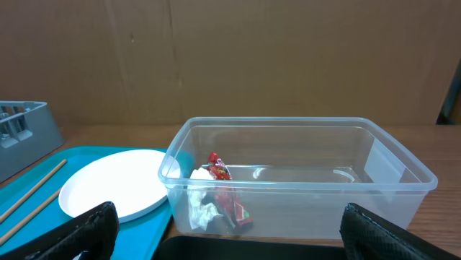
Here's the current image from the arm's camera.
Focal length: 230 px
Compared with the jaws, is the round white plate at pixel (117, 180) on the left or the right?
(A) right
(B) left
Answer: (B) left
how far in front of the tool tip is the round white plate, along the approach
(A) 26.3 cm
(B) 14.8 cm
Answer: (A) 26.3 cm
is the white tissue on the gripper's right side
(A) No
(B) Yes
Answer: (A) No
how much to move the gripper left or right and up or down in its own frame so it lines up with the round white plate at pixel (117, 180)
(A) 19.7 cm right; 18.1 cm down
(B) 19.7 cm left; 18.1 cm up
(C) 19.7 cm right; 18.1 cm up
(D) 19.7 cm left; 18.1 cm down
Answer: (D) 19.7 cm left; 18.1 cm down
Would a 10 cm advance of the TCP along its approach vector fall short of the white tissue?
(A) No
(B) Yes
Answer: (B) Yes
